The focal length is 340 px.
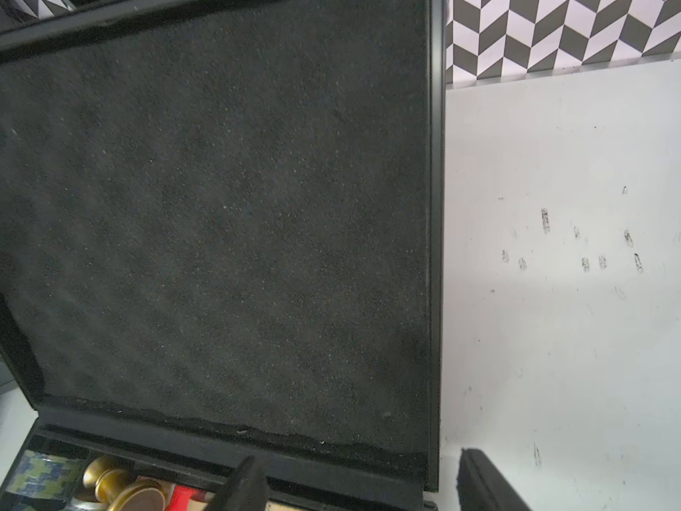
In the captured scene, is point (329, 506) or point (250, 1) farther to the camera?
point (329, 506)

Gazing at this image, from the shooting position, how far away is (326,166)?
5.04 inches

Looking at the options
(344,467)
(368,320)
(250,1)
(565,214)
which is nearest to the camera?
(250,1)

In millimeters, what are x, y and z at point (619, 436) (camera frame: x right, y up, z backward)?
(159, -97, -191)

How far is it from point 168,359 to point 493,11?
403 mm

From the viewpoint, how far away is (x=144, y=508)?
190mm

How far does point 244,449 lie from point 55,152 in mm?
166

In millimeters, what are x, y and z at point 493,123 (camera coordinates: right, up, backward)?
(151, 121, -346)

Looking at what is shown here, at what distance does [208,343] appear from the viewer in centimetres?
17.4

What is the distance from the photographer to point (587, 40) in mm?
350

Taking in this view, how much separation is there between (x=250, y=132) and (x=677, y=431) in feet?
0.874

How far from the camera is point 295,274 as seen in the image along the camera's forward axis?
14.8cm

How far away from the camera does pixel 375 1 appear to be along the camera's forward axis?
0.350 ft

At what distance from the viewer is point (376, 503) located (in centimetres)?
17.3

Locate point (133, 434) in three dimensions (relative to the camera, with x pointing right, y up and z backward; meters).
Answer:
(-0.130, -0.105, -0.202)

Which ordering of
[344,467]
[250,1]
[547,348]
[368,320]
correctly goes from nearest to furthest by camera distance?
[250,1] → [368,320] → [344,467] → [547,348]

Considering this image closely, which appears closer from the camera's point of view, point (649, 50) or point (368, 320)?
point (368, 320)

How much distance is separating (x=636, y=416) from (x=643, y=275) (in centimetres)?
9.3

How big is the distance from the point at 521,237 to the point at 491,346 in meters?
0.090

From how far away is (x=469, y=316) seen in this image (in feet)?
0.801

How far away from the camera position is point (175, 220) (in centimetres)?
15.1

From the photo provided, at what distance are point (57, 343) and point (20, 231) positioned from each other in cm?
7.2

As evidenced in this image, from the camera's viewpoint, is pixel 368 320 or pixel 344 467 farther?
pixel 344 467
